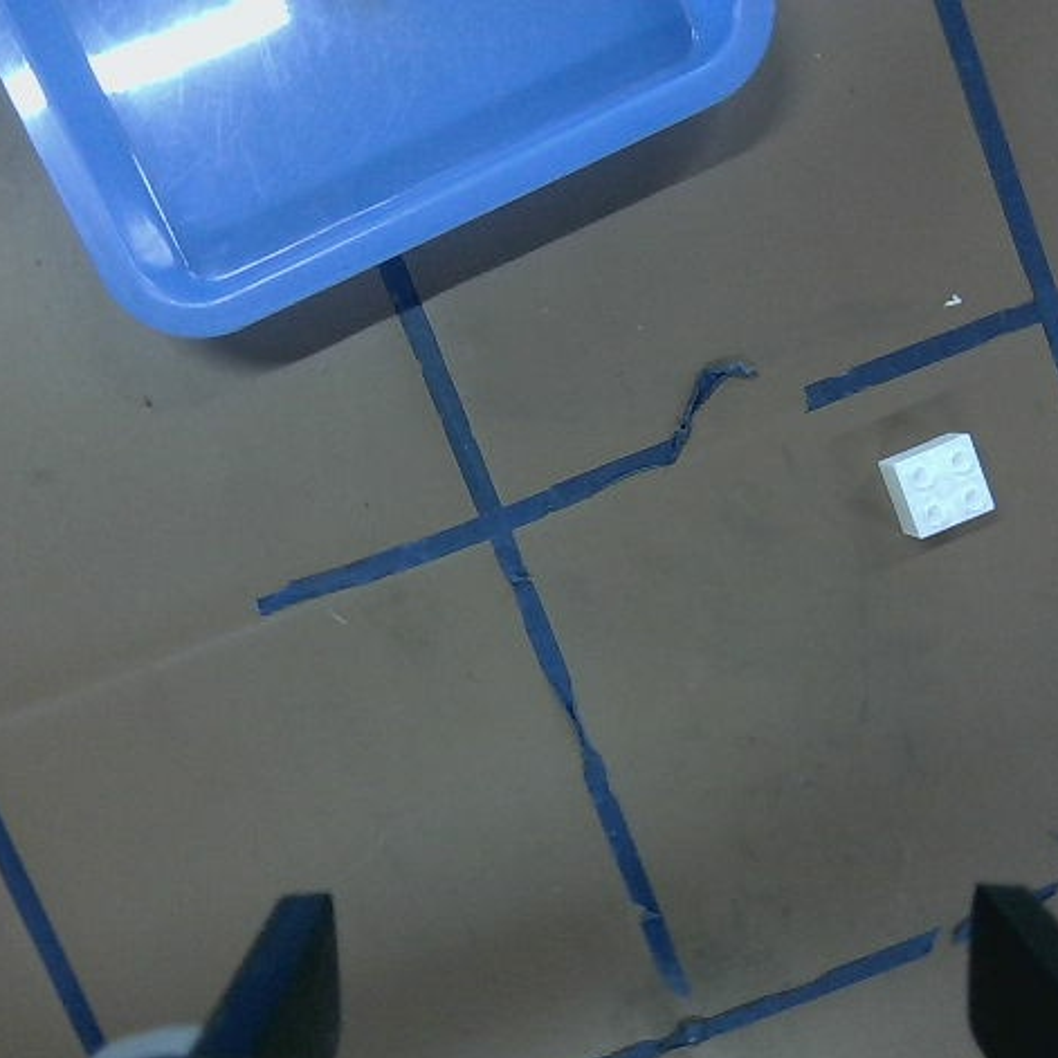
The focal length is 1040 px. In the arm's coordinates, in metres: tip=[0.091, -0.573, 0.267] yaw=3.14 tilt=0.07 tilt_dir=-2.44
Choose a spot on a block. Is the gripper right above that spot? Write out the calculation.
Block: at (937, 484)
Going straight down, the gripper lands at: (569, 637)
Gap right in the image: about 0.143 m
Gap up in the image: about 0.059 m
Image right, in the arm's axes = (cos(yaw), sin(yaw)) = (cos(3.14), sin(3.14)) = (-1.000, 0.002)
Image up, in the arm's axes = (-sin(yaw), cos(yaw)) = (-0.002, -1.000)
Move = gap right * image right + gap up * image up = 0.143 * (-1.000, 0.002) + 0.059 * (-0.002, -1.000) = (-0.143, -0.059) m
Goal = tip + move = (0.091, -0.573) + (-0.143, -0.059) = (-0.052, -0.632) m
Length of the move = sqrt((-0.143)^2 + (-0.059)^2) = 0.155 m
Lined up (within 0.02 m)? 0.155 >= 0.02, so no
